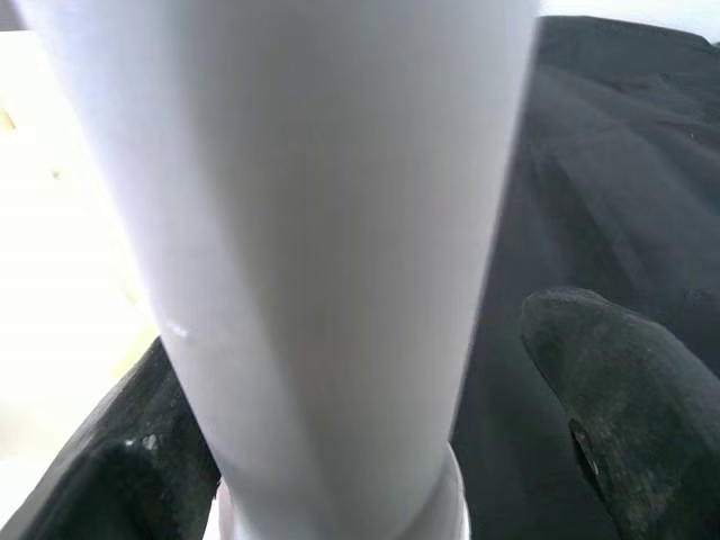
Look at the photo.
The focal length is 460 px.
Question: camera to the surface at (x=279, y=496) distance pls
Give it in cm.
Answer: Roughly 6.3 centimeters

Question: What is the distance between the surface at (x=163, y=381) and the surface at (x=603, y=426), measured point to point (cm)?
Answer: Roughly 6.5 centimeters

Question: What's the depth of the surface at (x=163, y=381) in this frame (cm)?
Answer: Roughly 6.3 centimeters

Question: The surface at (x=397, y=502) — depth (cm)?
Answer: Roughly 6.3 centimeters

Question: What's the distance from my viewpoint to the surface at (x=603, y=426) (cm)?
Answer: Roughly 6.8 centimeters

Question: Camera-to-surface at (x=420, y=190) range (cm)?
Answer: Roughly 5.2 centimeters

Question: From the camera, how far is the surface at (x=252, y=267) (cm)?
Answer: Roughly 4.9 centimeters

